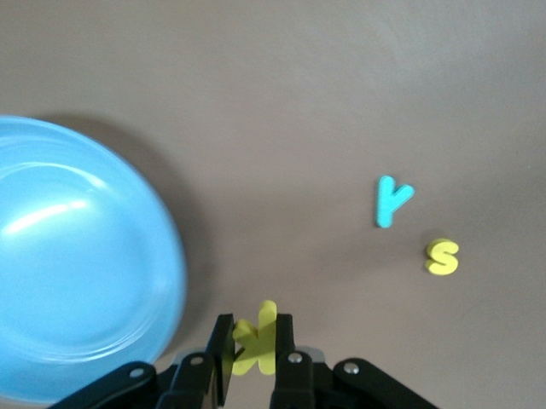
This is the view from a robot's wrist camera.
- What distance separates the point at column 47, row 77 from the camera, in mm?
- 213mm
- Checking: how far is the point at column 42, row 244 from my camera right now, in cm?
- 23.0cm
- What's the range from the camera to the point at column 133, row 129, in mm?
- 219mm
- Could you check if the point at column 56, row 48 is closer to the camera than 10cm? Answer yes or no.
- no
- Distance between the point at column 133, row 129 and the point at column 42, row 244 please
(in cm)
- 10.5cm
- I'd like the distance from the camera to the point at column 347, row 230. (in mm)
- 231mm
